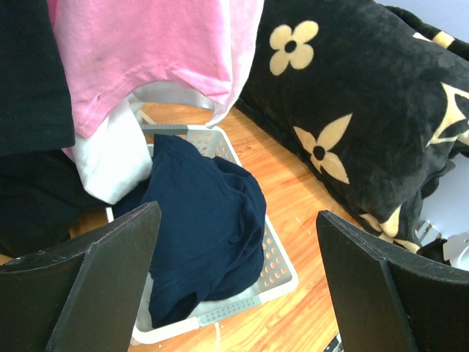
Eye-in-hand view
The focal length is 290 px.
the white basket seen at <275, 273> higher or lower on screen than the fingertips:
Lower
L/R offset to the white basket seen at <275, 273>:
Right: 5 cm
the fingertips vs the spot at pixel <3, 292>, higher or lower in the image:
Higher
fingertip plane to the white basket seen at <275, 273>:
8 cm
